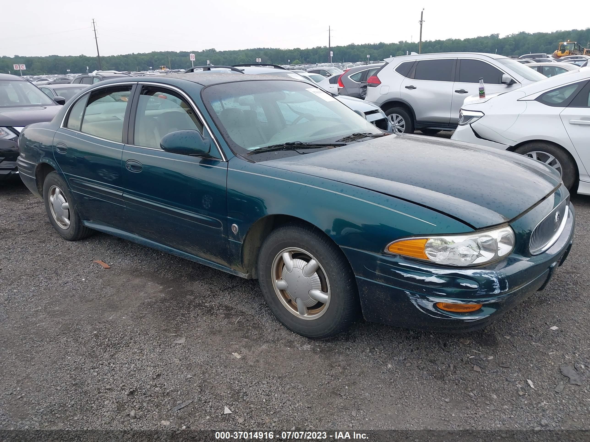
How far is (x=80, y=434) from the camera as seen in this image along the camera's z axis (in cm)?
219

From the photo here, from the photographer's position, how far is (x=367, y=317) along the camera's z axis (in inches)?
101

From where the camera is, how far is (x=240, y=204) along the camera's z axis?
2.92m

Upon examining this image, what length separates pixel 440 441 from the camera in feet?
6.80

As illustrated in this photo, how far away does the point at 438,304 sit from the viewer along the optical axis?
7.54ft

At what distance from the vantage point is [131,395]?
2.44 meters

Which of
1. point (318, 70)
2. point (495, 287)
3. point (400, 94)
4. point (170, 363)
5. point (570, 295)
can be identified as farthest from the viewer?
point (318, 70)

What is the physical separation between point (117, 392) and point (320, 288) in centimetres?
124

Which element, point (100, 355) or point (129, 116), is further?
point (129, 116)

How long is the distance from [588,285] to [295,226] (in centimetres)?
231

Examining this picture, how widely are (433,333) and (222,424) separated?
1.43 metres

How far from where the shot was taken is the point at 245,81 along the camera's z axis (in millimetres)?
3660

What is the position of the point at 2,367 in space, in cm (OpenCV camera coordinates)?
(-172, 86, 271)

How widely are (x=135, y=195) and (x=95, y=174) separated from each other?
1.90 feet

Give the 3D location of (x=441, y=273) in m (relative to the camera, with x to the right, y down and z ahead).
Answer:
(0.71, 0.26, 2.25)

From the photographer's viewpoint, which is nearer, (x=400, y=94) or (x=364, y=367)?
(x=364, y=367)

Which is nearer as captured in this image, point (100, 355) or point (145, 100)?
point (100, 355)

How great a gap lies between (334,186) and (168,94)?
5.46 feet

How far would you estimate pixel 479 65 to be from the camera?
823 centimetres

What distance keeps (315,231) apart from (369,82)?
24.1ft

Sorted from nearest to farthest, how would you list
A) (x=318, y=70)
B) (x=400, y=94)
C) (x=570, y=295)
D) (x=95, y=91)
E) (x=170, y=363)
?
(x=170, y=363)
(x=570, y=295)
(x=95, y=91)
(x=400, y=94)
(x=318, y=70)

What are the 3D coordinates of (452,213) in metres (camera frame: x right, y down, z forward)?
(0.78, -0.04, 2.30)

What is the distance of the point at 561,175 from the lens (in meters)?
5.19
